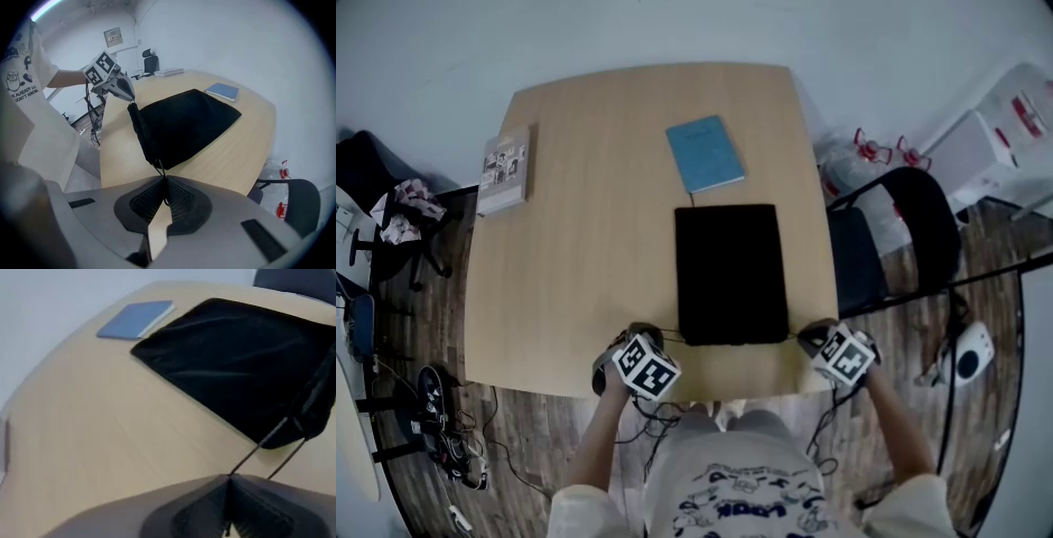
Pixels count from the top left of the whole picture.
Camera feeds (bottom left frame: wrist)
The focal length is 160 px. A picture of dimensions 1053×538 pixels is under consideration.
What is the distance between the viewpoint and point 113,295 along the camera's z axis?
0.68 metres

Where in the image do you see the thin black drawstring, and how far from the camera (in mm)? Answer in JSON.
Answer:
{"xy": [246, 457], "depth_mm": 131}

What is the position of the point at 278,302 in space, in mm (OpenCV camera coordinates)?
(221, -227, 246)

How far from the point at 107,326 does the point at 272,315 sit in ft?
1.50

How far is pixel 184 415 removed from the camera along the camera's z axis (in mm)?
189

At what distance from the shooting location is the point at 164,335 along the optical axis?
12.12 inches

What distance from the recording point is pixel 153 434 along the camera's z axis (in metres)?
0.20

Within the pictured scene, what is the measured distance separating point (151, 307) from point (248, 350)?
1.098 feet

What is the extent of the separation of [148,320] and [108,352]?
0.12 m

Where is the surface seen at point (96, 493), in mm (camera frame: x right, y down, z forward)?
(-95, 109, 188)

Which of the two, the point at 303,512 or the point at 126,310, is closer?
the point at 303,512

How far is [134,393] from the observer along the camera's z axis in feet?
0.82

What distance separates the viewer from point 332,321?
160 mm

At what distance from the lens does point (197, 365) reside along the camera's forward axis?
222 millimetres

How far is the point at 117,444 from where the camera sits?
0.21m

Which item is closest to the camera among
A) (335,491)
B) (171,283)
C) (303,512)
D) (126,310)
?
(303,512)

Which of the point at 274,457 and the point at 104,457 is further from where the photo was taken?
the point at 104,457

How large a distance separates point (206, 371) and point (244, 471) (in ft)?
0.45
